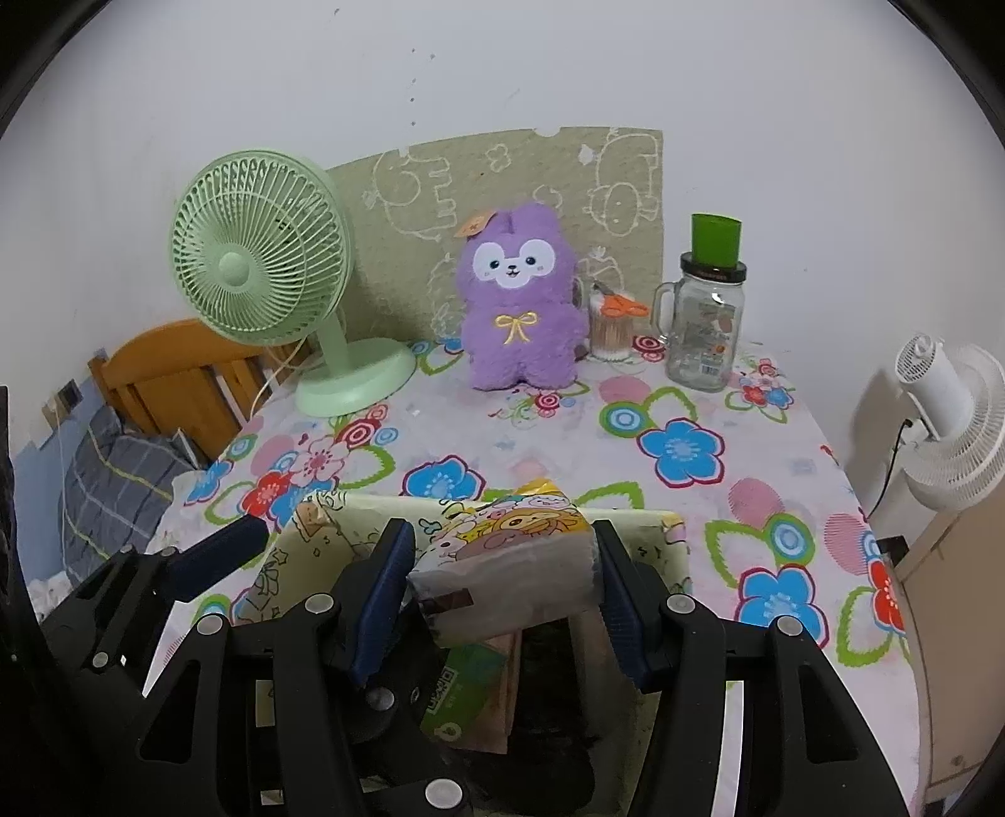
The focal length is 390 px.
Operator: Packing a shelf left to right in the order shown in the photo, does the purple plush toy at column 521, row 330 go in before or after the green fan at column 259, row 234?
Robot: after
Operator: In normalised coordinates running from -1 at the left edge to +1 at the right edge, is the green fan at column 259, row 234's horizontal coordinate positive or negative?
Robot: negative
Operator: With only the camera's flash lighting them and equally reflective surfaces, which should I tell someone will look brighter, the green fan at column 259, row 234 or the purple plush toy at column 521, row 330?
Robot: the green fan
